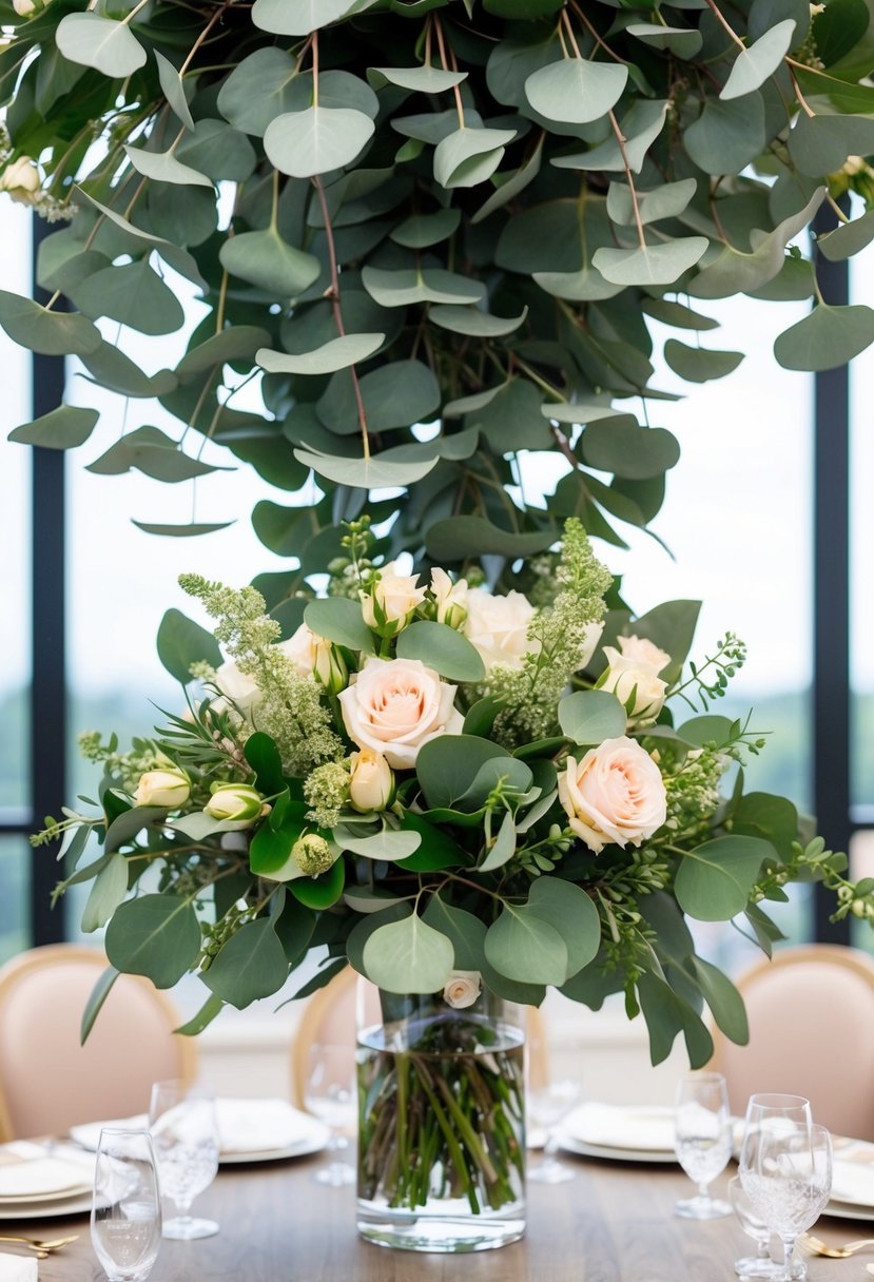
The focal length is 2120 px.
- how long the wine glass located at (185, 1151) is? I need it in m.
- Approximately 0.13 metres
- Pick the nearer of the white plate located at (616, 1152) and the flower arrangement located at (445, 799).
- The flower arrangement
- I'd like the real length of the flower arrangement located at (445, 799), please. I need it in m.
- Approximately 0.57 metres
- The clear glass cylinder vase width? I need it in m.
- Approximately 0.13 metres
